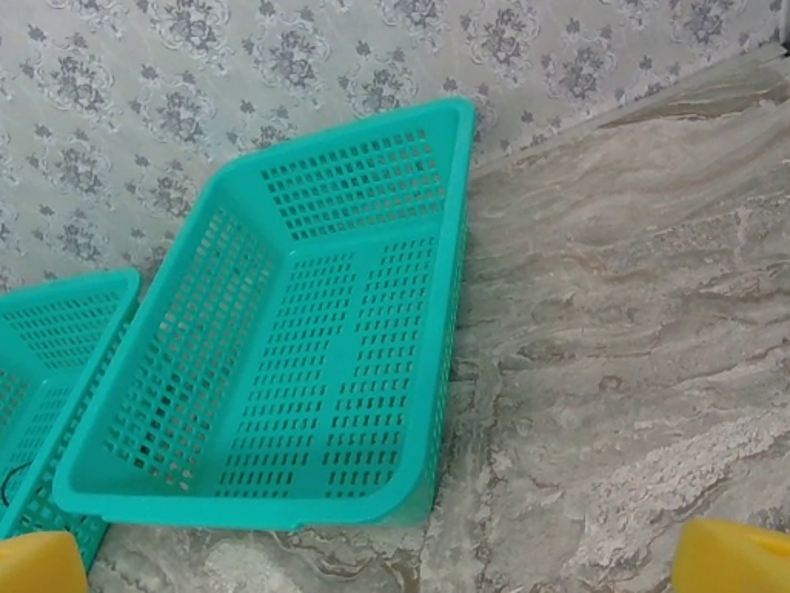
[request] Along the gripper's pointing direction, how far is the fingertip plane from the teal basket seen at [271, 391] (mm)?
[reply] I'd say 366 millimeters.
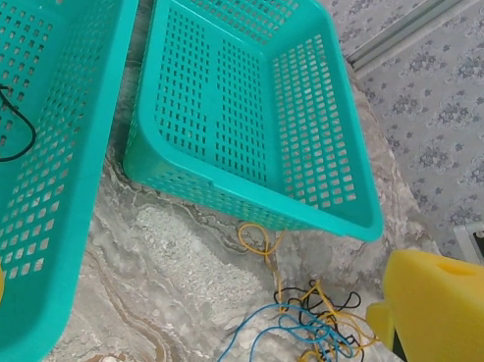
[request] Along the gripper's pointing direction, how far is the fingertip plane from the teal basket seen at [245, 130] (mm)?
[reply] I'd say 359 millimeters.
